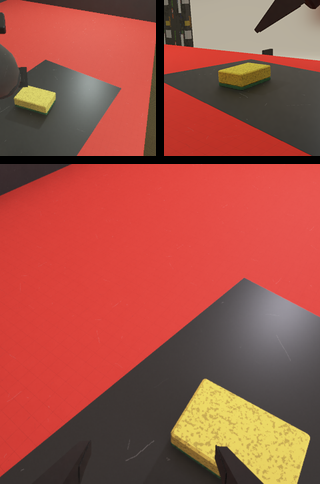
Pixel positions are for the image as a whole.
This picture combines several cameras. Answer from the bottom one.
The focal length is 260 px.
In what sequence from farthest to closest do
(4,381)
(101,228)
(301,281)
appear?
(101,228)
(301,281)
(4,381)

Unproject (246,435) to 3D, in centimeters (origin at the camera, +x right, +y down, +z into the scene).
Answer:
(6.8, 8.7, 20.4)

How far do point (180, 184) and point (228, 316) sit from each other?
40.1 cm

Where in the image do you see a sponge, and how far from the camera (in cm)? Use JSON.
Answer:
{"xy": [241, 433], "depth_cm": 20.5}

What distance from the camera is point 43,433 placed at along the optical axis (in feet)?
0.78

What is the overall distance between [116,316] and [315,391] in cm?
23.5

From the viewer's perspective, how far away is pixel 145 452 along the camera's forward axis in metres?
0.23

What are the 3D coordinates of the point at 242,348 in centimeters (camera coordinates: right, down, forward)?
(9.3, 2.8, 29.2)

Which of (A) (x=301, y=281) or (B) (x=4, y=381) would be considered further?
(A) (x=301, y=281)

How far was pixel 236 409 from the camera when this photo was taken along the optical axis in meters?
0.22

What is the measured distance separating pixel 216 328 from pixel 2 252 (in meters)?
0.38

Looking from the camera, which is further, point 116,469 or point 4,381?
point 4,381

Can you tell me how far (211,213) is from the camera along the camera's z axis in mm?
490

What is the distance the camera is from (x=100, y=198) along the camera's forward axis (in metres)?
0.55

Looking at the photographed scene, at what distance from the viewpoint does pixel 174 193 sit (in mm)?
550

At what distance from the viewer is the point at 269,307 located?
0.33 m

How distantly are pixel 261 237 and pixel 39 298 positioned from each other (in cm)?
36.4

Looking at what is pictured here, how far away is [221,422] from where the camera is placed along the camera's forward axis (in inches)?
8.30
